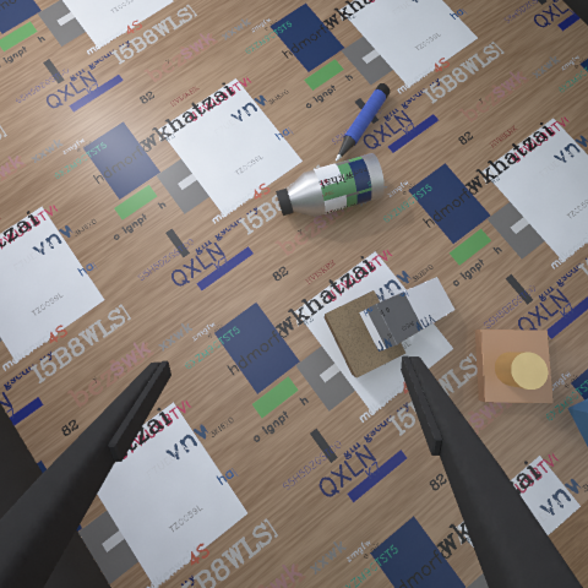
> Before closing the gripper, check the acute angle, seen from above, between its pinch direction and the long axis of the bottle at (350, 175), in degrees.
16 deg
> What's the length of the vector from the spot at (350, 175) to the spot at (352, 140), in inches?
3 in
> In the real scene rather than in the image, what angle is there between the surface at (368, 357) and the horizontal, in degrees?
0 deg
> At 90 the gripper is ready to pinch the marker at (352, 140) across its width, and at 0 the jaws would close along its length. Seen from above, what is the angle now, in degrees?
57 deg
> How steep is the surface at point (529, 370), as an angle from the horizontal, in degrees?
0 deg
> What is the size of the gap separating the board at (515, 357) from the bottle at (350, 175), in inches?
8 in
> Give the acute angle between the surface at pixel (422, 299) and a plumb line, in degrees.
54 deg
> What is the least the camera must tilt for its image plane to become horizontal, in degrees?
9 deg
